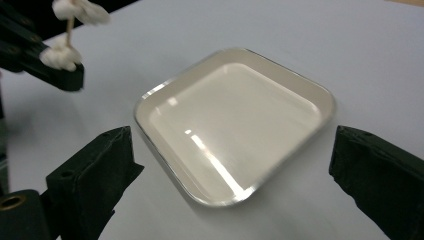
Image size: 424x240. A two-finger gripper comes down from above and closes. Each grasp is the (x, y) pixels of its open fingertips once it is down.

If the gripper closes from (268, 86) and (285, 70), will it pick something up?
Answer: Yes

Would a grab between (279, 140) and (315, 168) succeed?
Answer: Yes

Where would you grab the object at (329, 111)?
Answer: [[256, 88], [275, 58]]

